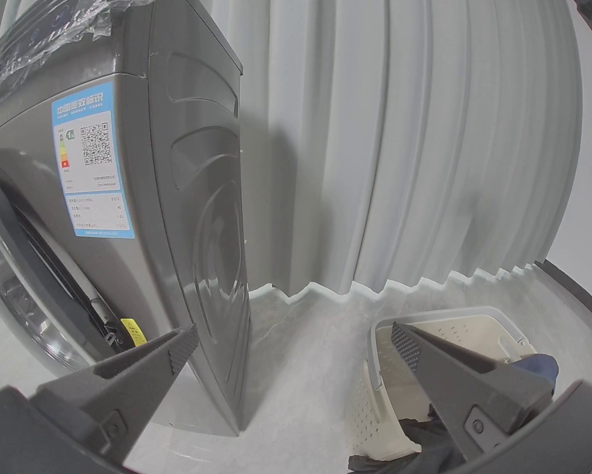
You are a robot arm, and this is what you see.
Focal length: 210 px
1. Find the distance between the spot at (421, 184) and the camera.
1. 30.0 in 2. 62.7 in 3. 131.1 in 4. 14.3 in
1
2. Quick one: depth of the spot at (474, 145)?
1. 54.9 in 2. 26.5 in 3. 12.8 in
2
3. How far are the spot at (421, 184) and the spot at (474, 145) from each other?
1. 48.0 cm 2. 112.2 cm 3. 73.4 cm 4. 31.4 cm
4
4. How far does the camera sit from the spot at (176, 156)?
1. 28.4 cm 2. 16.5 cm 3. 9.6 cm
2
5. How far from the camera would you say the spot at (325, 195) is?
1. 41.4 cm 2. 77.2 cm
2
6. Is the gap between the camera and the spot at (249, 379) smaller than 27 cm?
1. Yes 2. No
2
